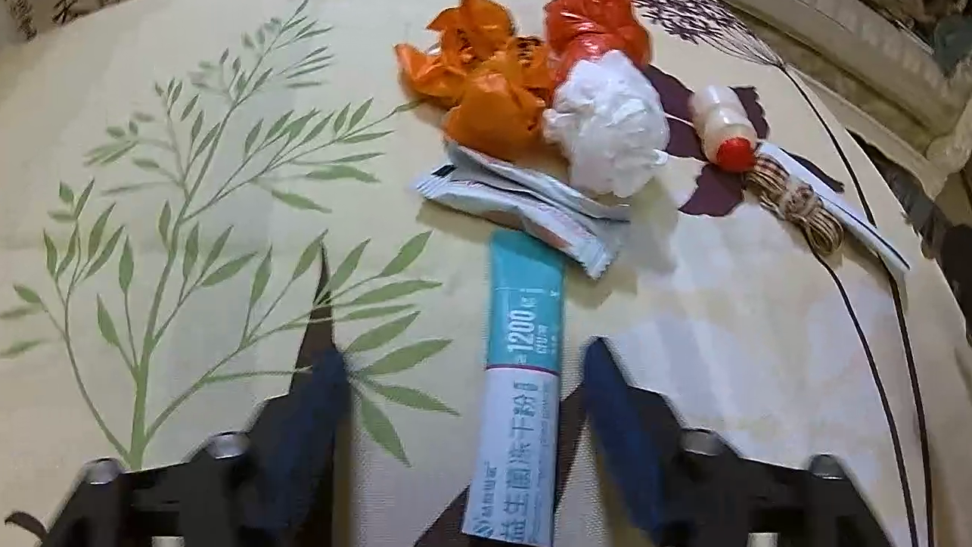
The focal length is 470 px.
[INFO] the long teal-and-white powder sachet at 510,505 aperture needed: 0.02 meters
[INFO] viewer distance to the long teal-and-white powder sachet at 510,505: 0.10 meters
